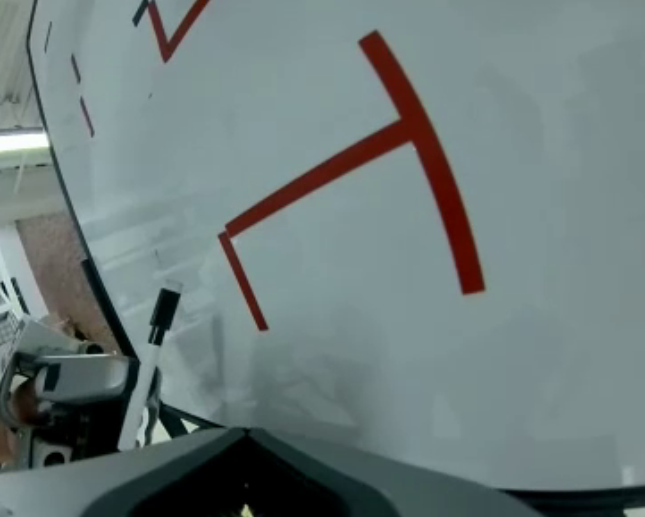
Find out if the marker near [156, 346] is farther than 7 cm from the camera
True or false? True
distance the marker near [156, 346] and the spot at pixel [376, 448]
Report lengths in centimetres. Roughly 17.1 cm.
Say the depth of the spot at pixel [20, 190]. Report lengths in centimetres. About 159.9 cm from the camera.
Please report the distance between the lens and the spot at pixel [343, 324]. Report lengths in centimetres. The depth is 16.1 cm.
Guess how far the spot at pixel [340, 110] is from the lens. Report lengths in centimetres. About 12.6 cm.
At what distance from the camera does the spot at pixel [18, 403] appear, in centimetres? Roughly 10.6 cm from the viewpoint.
